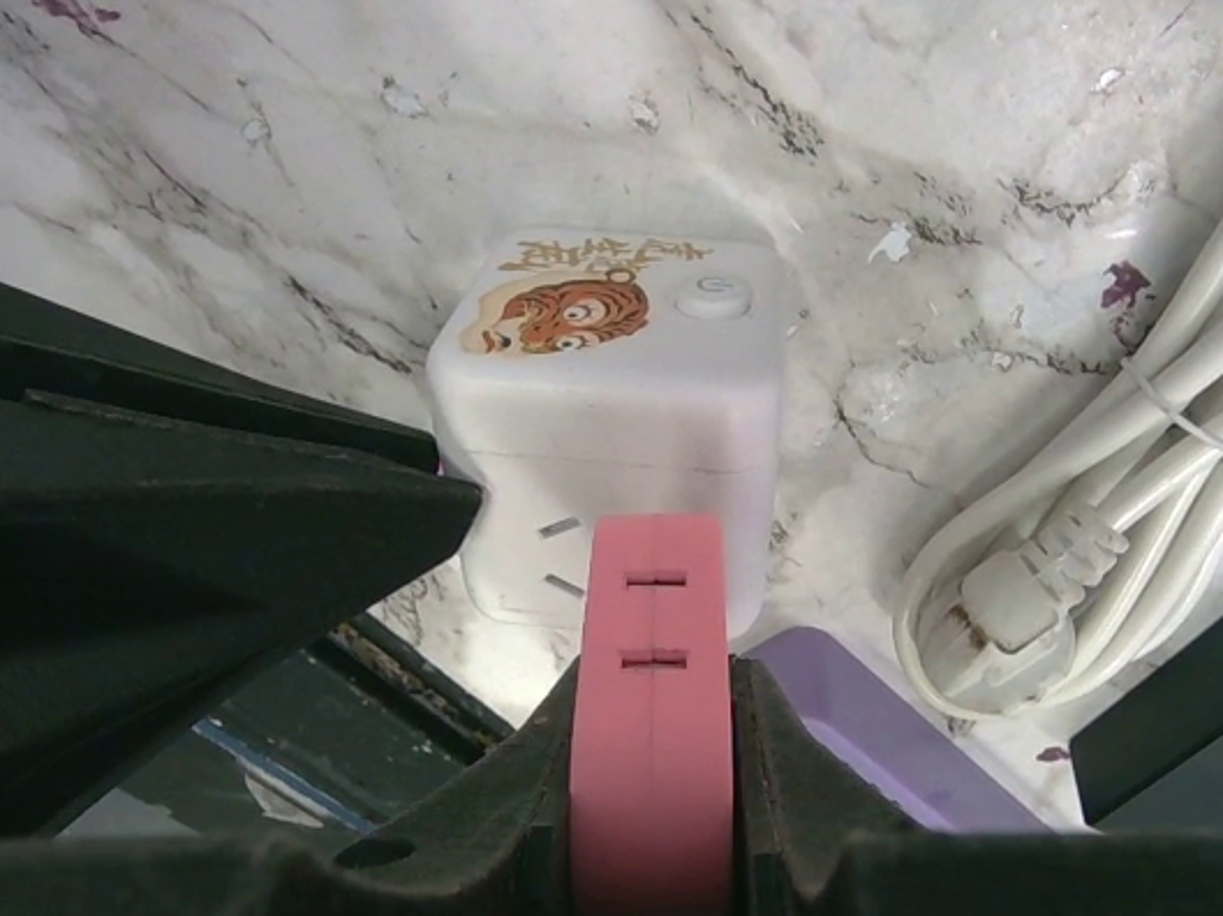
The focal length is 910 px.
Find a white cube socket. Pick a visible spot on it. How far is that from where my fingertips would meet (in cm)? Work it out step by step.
Where the fingertips would meet: pixel (683, 674), depth ≈ 14.9 cm
White cube socket: pixel (606, 368), depth ≈ 13.5 cm
Ahead = object depth − fingertip depth = 13.5 − 14.9 = -1.4 cm
Right of the fingertips ≈ -1.1 cm
Down from the fingertips ≈ -4.7 cm
Straight-line distance = √(ahead² + right² + down²) = √((-1.4)² + (-1.1)² + (-4.7)²) = 5.0 cm
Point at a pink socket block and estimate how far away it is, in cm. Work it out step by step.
Location: (653, 715)
Edges: (572, 787), (731, 787)
Size in pixels = 731 − 572 = 159 px
True size ≈ 1.6 cm
Depth = focal length × true size / size in pixels = 910 × 1.6 / 159 = 9.2 cm
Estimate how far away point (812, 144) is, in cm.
16.4
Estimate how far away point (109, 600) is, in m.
0.111
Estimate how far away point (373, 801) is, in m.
0.328
